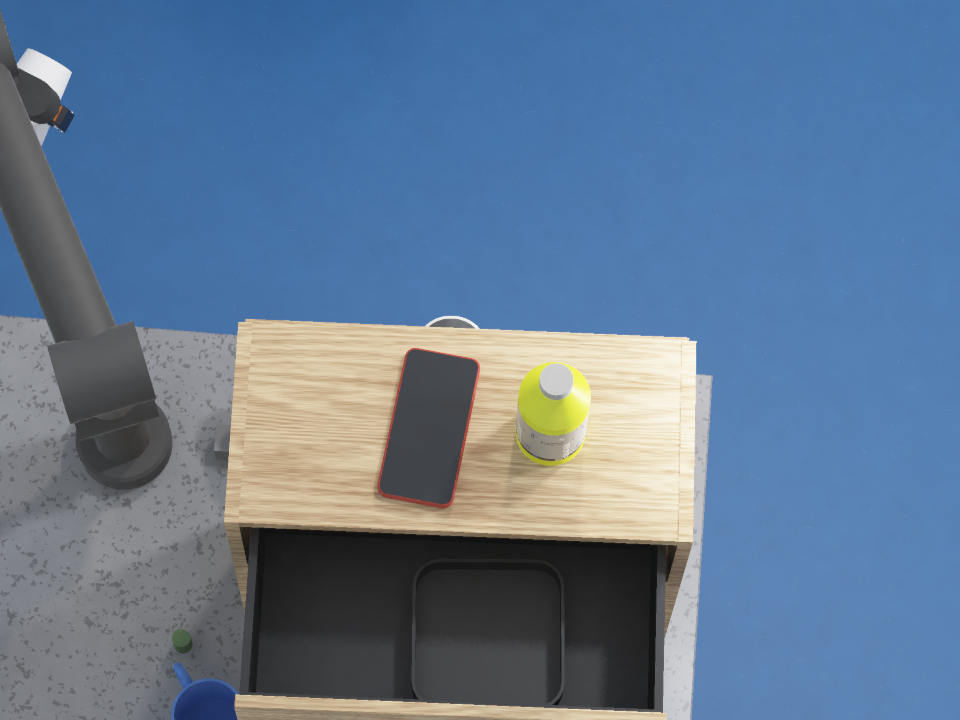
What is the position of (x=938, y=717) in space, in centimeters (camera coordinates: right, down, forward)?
(64.7, 50.4, 419.3)

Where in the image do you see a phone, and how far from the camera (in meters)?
(428,428), 2.762 meters

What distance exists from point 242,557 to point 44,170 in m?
0.47

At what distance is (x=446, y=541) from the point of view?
287.6 centimetres

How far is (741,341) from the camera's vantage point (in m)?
4.38

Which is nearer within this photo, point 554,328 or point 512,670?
point 512,670

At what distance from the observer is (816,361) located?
4.37 metres

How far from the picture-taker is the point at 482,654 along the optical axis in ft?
9.30

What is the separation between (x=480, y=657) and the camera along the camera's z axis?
2.83m

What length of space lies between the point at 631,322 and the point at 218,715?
1.32 meters

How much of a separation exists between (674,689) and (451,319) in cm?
47.8

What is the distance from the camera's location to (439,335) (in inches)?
110.33

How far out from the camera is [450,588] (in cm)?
285.7

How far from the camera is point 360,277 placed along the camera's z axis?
4.41m

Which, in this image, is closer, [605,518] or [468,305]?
[605,518]

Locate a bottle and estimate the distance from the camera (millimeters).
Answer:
[552, 413], 2651 millimeters

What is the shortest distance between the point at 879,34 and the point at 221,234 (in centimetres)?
105.3

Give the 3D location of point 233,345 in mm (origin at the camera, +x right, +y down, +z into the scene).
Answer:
(-282, -17, 3404)

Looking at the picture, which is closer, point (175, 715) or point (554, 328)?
point (175, 715)
